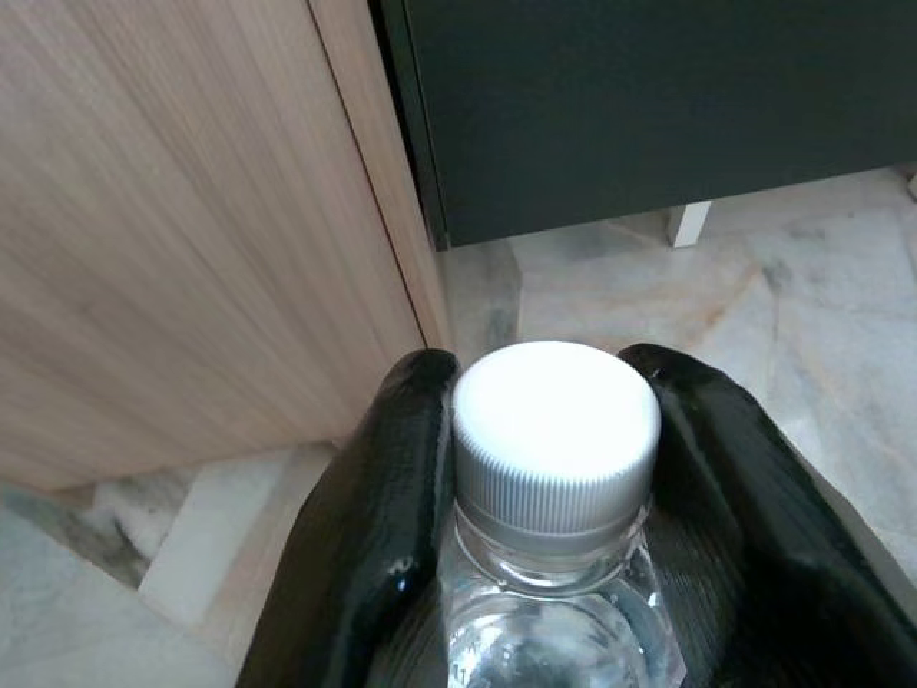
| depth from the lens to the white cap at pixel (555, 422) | 7.3 cm |
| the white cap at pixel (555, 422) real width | 2.4 cm |
